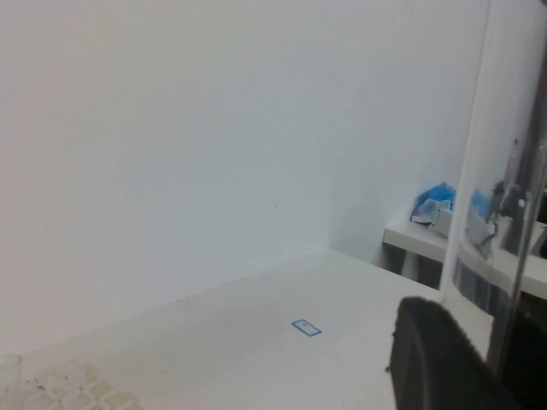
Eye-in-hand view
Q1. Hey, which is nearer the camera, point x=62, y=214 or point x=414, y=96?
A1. Looks like point x=62, y=214.

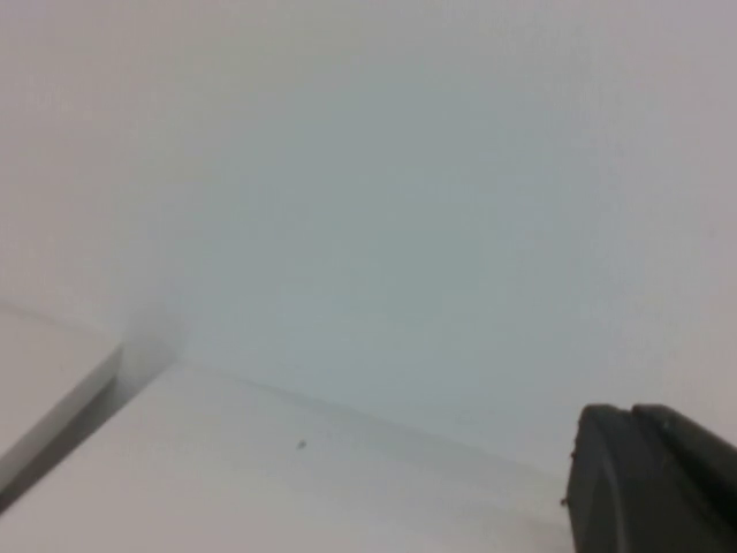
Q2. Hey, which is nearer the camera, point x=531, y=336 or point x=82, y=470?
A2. Looks like point x=82, y=470.

